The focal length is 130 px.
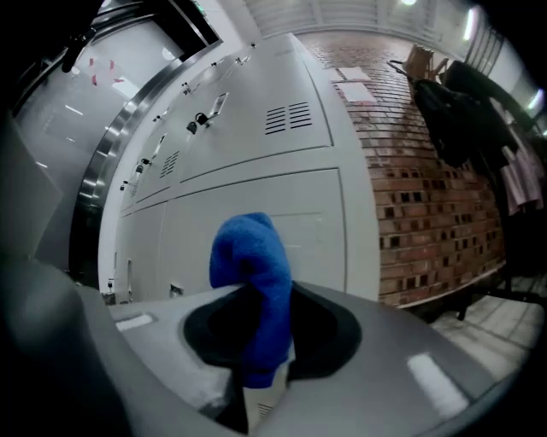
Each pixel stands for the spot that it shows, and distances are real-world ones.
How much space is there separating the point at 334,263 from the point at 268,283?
0.061 meters

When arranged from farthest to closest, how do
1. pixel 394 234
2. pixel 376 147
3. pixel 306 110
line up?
pixel 306 110, pixel 376 147, pixel 394 234

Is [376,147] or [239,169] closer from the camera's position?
[376,147]

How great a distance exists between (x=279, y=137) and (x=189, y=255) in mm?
208

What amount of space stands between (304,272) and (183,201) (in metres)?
0.217

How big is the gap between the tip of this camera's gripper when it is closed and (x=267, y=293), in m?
0.018

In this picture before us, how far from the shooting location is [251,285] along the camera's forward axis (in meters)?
0.092

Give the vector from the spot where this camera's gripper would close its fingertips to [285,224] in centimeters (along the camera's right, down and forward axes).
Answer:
(1.8, -4.6, 2.2)

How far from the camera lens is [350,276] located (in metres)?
0.098

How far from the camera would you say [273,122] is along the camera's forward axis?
0.554 feet

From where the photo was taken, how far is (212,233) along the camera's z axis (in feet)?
0.515

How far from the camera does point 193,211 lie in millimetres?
179

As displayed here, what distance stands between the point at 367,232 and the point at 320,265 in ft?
0.169

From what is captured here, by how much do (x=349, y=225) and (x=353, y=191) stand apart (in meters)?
0.034

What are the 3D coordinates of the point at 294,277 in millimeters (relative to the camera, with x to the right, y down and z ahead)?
(19, 56, 114)

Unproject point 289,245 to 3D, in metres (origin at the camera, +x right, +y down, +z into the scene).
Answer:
(0.015, 0.027, 0.122)

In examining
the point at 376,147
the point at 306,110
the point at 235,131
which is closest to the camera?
the point at 376,147

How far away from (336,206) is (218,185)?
0.153 m

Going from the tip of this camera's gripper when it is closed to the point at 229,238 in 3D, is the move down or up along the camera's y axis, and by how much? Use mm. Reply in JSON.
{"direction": "up", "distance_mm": 36}

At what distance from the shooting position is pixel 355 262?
0.100 meters

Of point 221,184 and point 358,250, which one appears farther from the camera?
point 221,184

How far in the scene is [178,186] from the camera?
212 mm

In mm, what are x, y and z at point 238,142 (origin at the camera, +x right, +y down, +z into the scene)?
(-55, -119, 181)

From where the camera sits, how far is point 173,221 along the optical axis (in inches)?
7.61

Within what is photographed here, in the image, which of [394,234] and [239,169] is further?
[239,169]

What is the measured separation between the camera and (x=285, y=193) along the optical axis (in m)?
0.135

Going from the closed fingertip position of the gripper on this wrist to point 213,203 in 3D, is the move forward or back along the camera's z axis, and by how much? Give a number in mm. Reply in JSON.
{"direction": "forward", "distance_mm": 61}
